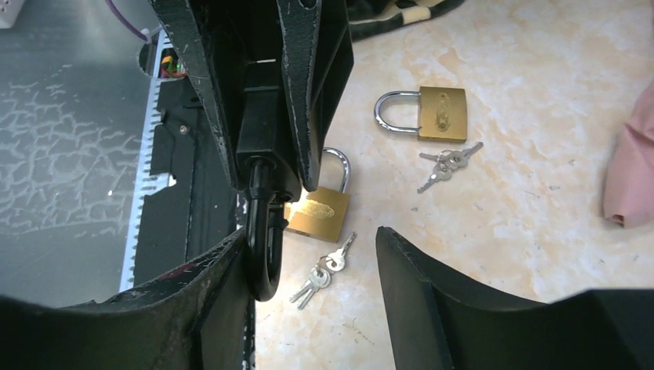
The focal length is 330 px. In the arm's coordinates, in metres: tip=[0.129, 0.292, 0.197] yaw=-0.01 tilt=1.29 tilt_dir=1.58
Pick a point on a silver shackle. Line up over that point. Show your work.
Silver shackle: at (335, 152)
Where the gripper would land: (329, 288)
Offset right in the image ≈ 0.006 m
Offset up in the image ≈ 0.143 m
Image right, in the arm's axes = (cos(yaw), sin(yaw)) = (cos(-0.01), sin(-0.01)) = (1.000, -0.010)
Image up, in the arm's axes = (-sin(yaw), cos(yaw)) = (0.010, 1.000)
Move = offset right * image right + offset up * image up = 0.006 * (1.000, -0.010) + 0.143 * (0.010, 1.000) = (0.007, 0.143) m
New position = tip + move = (0.129, 0.292) + (0.007, 0.143) = (0.136, 0.435) m
Distance to move = sqrt(0.007^2 + 0.143^2) = 0.143 m
Lined up already (within 0.02 m)? 0.143 >= 0.02, so no
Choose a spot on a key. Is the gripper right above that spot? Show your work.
Key: at (321, 277)
Where the gripper would land: (329, 288)
Offset right in the image ≈ -0.008 m
Offset up in the image ≈ 0.009 m
Image right, in the arm's axes = (cos(yaw), sin(yaw)) = (cos(-0.01), sin(-0.01)) = (1.000, -0.010)
Image up, in the arm's axes = (-sin(yaw), cos(yaw)) = (0.010, 1.000)
Move = offset right * image right + offset up * image up = -0.008 * (1.000, -0.010) + 0.009 * (0.010, 1.000) = (-0.008, 0.009) m
New position = tip + move = (0.129, 0.292) + (-0.008, 0.009) = (0.121, 0.301) m
Distance to move = sqrt((-0.008)^2 + 0.009^2) = 0.012 m
Lined up (within 0.02 m)? 0.012 < 0.02, so yes
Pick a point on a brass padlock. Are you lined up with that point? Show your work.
Brass padlock: at (443, 105)
Where the gripper would land: (329, 288)
Offset right in the image ≈ 0.127 m
Offset up in the image ≈ 0.191 m
Image right, in the arm's axes = (cos(yaw), sin(yaw)) = (cos(-0.01), sin(-0.01)) = (1.000, -0.010)
Image up, in the arm's axes = (-sin(yaw), cos(yaw)) = (0.010, 1.000)
Move = offset right * image right + offset up * image up = 0.127 * (1.000, -0.010) + 0.191 * (0.010, 1.000) = (0.129, 0.190) m
New position = tip + move = (0.129, 0.292) + (0.129, 0.190) = (0.258, 0.482) m
Distance to move = sqrt(0.129^2 + 0.190^2) = 0.230 m
Lined up (within 0.02 m)? 0.230 >= 0.02, so no
